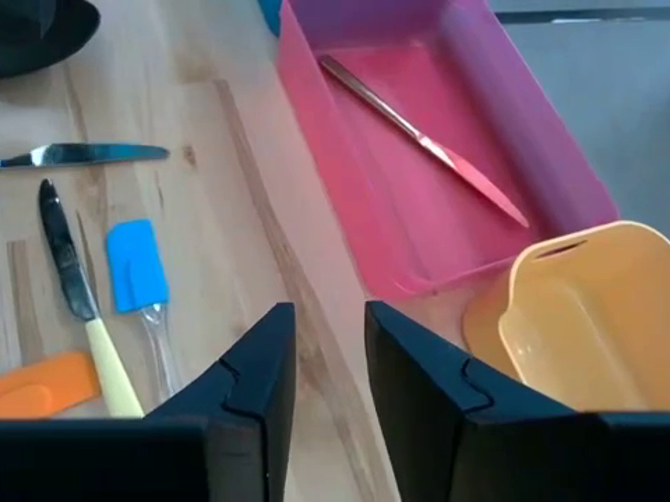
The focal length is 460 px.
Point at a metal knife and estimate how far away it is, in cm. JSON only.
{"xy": [415, 133], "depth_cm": 38.7}
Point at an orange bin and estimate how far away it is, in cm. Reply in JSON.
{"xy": [612, 314], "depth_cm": 34.6}
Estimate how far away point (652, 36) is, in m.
2.13
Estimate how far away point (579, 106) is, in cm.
181.1
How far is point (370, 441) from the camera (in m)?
0.28
